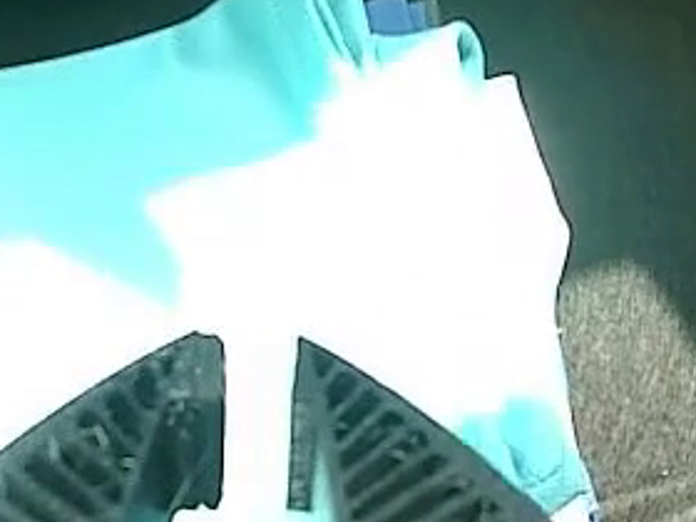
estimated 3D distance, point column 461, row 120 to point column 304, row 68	0.040 meters
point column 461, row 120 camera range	0.277 meters
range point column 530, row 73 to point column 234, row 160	0.124 meters
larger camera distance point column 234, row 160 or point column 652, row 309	point column 652, row 309
